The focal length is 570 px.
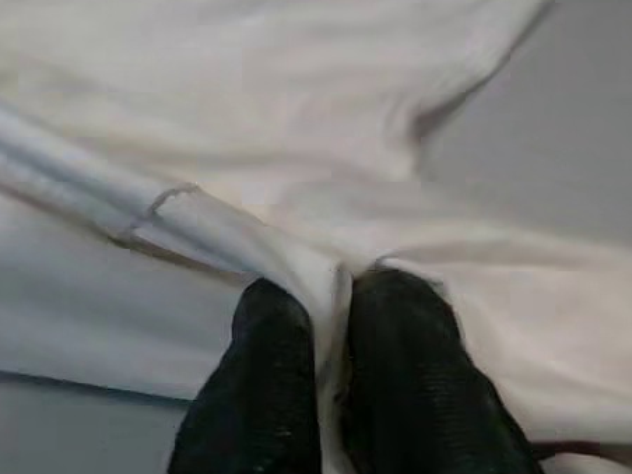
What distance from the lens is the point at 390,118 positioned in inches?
8.81

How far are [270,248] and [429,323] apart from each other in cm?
2.8

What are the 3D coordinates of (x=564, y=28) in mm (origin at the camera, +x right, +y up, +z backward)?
(115, 97, -269)

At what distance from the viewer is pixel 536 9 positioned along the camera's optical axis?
0.929 ft

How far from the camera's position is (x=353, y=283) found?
0.087m

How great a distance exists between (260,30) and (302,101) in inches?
2.52

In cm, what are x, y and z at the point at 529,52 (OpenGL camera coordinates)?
(9.4, 8.2, -25.5)

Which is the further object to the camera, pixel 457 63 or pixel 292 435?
pixel 457 63

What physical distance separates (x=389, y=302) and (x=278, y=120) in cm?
15.7

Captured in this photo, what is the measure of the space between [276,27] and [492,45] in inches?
3.98

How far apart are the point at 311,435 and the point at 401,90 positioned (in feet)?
0.647

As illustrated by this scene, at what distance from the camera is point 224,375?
6.8 cm

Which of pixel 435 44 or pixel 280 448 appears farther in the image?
pixel 435 44

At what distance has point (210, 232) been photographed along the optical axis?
9.2 centimetres

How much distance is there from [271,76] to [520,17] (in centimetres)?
12.3

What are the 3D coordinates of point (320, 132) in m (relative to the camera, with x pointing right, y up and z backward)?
(0.002, 0.040, -0.217)

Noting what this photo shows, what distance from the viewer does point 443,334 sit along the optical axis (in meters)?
0.072

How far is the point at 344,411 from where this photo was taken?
7.9 cm

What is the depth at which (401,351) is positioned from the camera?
0.070 meters

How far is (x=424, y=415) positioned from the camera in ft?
0.204
